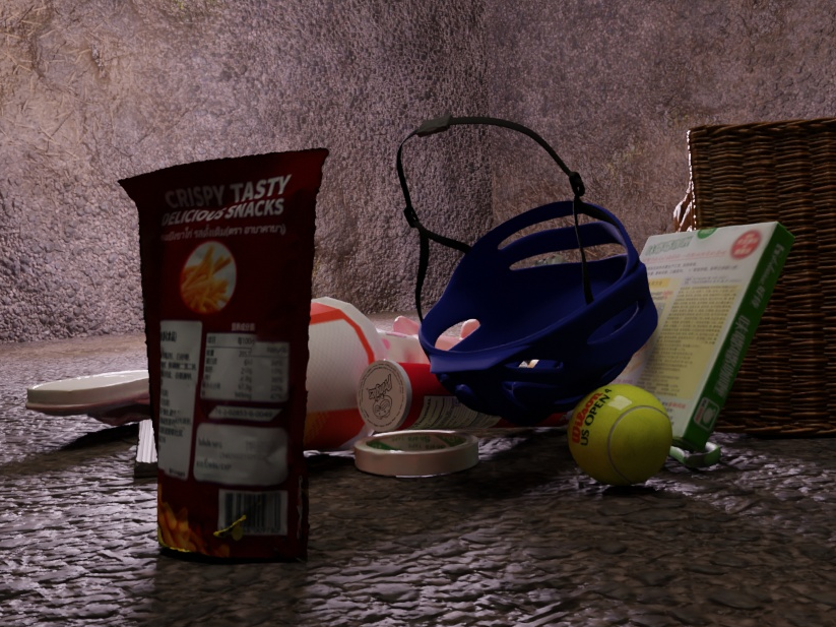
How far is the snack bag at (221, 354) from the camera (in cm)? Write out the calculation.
Opposite edges: (221, 158), (265, 561)
Actual size across the view ≈ 21.5 cm
Size in pixels = √((265 − 221)² + (561 − 158)²) = 405 px
Focal length ≈ 930 px
Depth = focal length × actual size ÷ size in pixels = 930 × 21.5 ÷ 405 = 49.4 cm
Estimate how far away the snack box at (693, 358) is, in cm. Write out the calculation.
Opposite edges: (773, 221), (687, 464)
Actual size across the view ≈ 19.0 cm
Size in pixels = √((773 − 687)² + (464 − 221)²) = 258 px
Depth = focal length × actual size ÷ size in pixels = 930 × 19.0 ÷ 258 = 68.5 cm
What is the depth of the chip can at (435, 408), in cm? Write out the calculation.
Opposite edges: (365, 425), (512, 424)
Actual size across the view ≈ 11.7 cm
Size in pixels = √((512 − 365)² + (425 − 424)²) = 147 px
Depth = focal length × actual size ÷ size in pixels = 930 × 11.7 ÷ 147 = 74.0 cm
